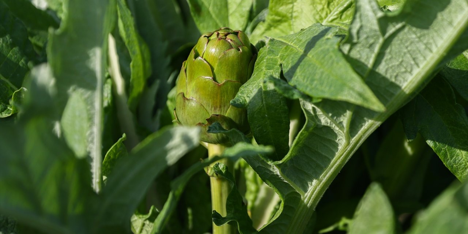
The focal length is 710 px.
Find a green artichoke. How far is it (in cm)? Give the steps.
Pixel: (214, 82)
Endpoints: (201, 139), (229, 28)
Size in pixels = √((229 − 201)² + (139 − 28)²) = 114 px
Real size ≈ 9.8 cm
Distance from the camera = focal length × real size ÷ size in pixels = 710 × 9.8 ÷ 114 = 61.0 cm
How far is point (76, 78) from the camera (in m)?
0.539
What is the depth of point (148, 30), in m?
0.801
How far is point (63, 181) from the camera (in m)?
0.480
